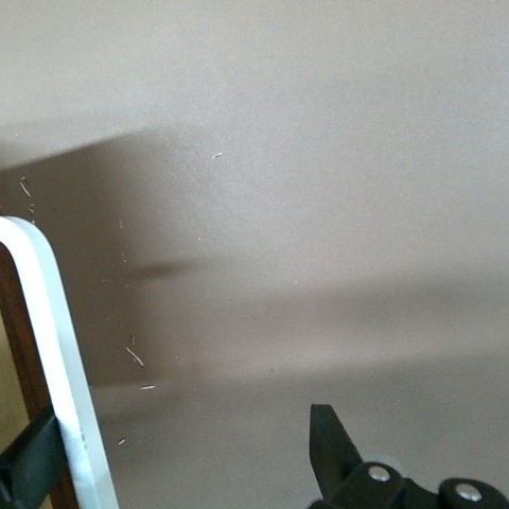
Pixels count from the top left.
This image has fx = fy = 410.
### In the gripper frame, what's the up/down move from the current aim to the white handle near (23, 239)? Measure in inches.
up 2.8 inches

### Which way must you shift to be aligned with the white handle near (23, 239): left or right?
left

